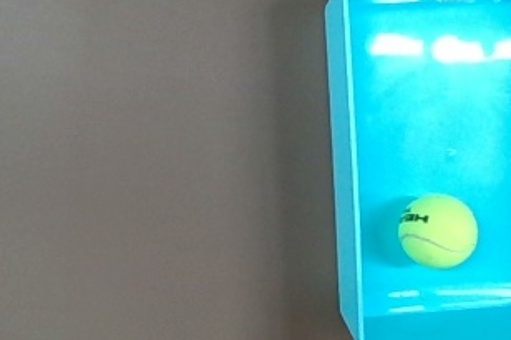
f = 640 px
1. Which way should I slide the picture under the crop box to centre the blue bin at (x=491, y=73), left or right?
Left
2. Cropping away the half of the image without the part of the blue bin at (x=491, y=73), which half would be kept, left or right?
Right
